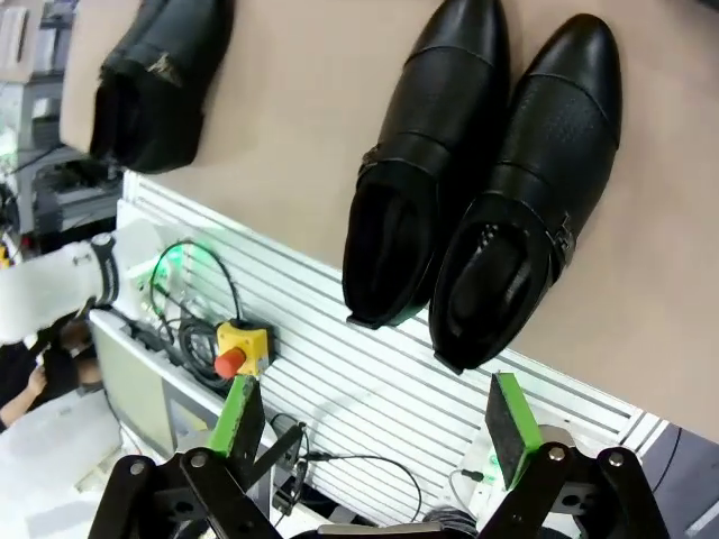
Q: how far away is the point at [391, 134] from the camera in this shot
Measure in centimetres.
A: roughly 26.3 centimetres
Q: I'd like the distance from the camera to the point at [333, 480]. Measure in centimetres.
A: roughly 71.2 centimetres
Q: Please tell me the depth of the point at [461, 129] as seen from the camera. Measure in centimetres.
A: roughly 24.7 centimetres
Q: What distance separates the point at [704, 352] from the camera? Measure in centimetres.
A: roughly 25.7 centimetres
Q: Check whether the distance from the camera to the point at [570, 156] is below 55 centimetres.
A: yes
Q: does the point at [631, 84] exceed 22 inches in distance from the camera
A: no
